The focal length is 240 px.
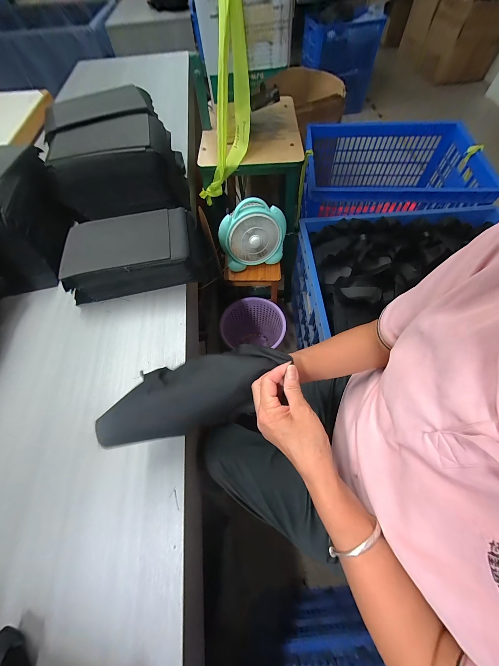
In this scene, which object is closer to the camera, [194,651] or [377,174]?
[194,651]

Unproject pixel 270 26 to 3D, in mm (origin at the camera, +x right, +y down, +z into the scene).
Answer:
(50, -735, 584)

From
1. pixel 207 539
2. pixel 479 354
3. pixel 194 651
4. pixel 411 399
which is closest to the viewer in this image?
pixel 479 354

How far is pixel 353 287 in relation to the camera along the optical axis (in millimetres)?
829

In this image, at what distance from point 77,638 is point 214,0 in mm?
1165

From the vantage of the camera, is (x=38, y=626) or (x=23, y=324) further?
(x=23, y=324)

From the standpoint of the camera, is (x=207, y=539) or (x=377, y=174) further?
(x=377, y=174)

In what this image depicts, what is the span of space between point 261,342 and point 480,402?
1.122 m

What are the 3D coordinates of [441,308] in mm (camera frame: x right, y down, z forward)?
(196, -25, 249)

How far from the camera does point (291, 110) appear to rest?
3.000 feet

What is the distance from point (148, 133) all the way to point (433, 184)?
5.334 feet

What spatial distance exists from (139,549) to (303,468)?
0.900ft

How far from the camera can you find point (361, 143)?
1.404m

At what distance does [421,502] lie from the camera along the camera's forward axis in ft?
0.771

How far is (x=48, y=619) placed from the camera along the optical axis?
1.010ft

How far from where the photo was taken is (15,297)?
0.559m

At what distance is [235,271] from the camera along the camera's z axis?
952mm

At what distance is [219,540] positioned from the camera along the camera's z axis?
0.783 m

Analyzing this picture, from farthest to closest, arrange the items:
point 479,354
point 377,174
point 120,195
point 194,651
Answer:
point 377,174, point 120,195, point 194,651, point 479,354

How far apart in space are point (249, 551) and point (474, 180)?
1.791 m

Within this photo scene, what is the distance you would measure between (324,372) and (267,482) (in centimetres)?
21.9

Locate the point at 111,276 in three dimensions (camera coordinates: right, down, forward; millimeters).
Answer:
(-272, -112, 482)

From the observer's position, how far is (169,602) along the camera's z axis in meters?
0.313
